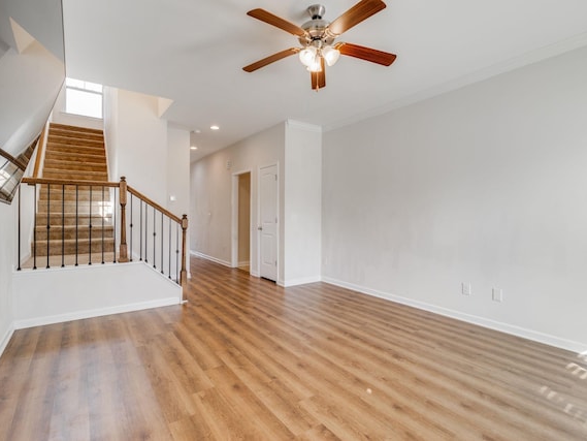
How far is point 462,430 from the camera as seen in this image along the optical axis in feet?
5.54

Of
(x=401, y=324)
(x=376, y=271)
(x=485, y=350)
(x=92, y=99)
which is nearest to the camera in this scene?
(x=485, y=350)

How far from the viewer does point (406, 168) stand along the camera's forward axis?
4.00 meters

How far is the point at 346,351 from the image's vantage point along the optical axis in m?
2.65

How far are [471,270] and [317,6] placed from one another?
9.84ft

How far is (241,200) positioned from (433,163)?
429 cm

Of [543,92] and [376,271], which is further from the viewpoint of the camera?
[376,271]

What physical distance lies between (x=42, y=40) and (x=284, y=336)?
107 inches

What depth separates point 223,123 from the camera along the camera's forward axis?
198 inches

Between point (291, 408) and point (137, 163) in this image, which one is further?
point (137, 163)

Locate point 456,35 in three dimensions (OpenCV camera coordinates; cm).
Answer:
(139, -158, 259)

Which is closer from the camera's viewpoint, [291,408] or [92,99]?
[291,408]

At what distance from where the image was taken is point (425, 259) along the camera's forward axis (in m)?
3.79

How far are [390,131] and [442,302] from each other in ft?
7.64

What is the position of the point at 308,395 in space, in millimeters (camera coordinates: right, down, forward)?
(103, 1159, 2010)

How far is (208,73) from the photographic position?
10.7 ft

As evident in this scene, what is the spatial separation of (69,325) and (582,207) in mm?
5060

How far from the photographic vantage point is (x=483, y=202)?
326 cm

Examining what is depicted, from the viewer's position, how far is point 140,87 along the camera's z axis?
3.58 metres

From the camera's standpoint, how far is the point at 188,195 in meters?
5.50

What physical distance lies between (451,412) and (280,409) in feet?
3.42

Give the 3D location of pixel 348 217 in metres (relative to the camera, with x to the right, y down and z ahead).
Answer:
(0.87, -0.05, 4.83)

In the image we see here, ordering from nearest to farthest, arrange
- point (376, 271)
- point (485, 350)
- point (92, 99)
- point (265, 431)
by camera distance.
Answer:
point (265, 431) < point (485, 350) < point (376, 271) < point (92, 99)
